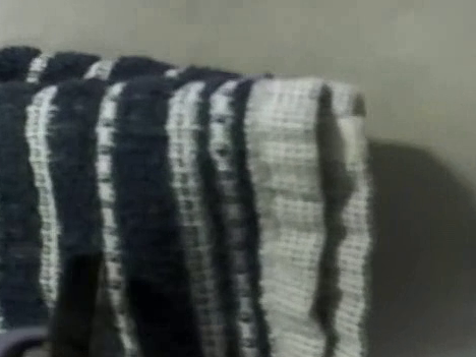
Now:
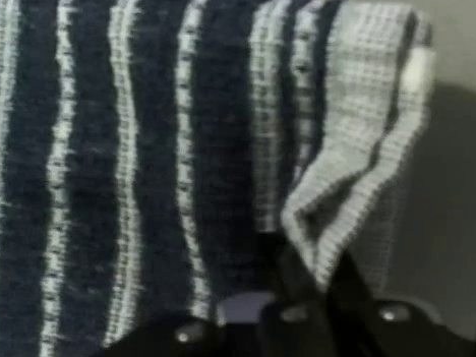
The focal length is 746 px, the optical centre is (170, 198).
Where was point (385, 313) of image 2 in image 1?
on the gripper
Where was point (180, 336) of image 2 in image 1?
on the gripper
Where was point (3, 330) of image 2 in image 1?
out of view
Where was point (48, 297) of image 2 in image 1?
out of view
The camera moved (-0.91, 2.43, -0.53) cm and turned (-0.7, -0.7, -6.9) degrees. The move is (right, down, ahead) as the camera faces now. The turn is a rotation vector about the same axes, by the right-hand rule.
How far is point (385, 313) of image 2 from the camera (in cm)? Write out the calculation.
Match in image 1: it moves with the camera, so can't triangulate
Estimated depth ≈ 12.7 cm
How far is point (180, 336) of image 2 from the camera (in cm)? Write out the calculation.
Match in image 1: it moves with the camera, so can't triangulate
Estimated depth ≈ 11.8 cm
